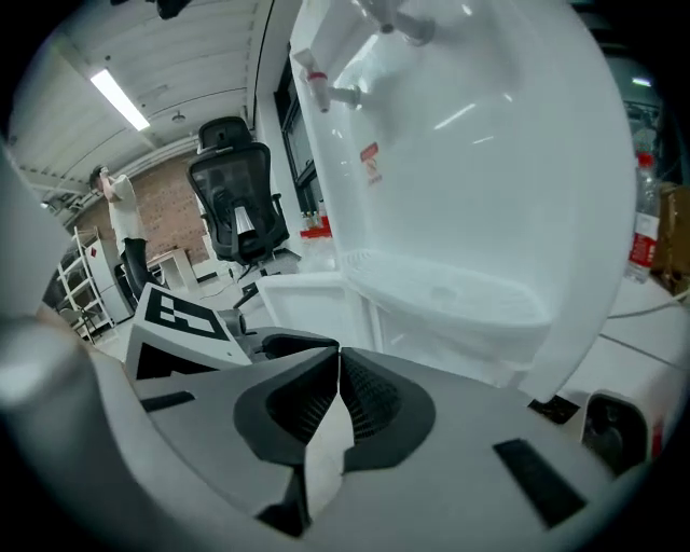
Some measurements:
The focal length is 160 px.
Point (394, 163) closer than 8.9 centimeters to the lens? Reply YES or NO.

NO

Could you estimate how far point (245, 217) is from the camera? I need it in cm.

86

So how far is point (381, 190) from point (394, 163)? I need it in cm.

3

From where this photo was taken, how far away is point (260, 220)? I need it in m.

0.93

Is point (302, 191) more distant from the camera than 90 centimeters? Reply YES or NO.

YES

